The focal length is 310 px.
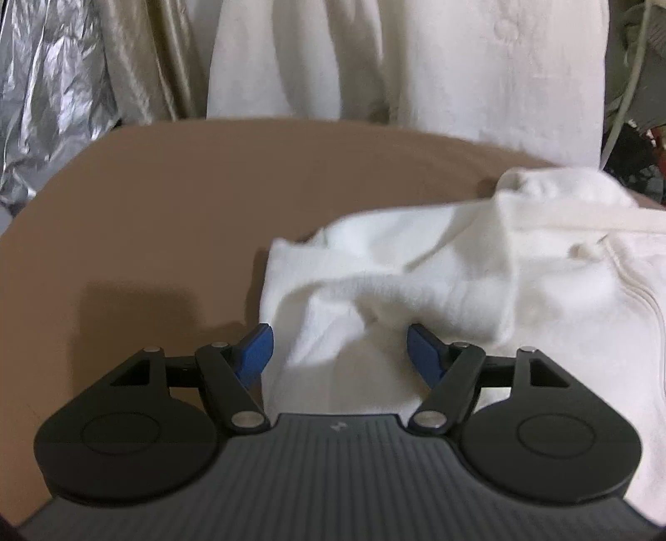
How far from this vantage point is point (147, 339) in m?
0.187

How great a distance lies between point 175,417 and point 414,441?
0.173 ft

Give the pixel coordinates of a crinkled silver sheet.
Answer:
(54, 92)

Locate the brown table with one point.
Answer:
(167, 217)

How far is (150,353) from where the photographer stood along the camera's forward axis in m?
0.090

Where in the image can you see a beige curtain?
(146, 63)

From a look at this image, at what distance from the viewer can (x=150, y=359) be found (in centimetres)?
8.6

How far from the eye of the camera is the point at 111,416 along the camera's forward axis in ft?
0.176

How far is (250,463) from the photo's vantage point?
0.162ft

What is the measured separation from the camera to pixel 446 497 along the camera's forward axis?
0.041 meters

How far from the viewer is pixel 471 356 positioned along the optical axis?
95mm

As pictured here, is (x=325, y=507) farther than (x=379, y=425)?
No

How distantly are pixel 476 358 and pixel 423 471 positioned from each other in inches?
2.20

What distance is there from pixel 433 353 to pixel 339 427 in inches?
2.56

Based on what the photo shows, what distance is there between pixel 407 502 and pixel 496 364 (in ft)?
0.218

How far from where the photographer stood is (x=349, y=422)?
64 mm

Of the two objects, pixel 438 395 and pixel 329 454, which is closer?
pixel 329 454

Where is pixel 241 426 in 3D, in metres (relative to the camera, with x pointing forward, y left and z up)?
(0.060, 0.021, -0.033)

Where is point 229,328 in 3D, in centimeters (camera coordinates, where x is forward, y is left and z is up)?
(19.5, 7.1, -3.4)

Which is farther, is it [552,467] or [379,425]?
[379,425]
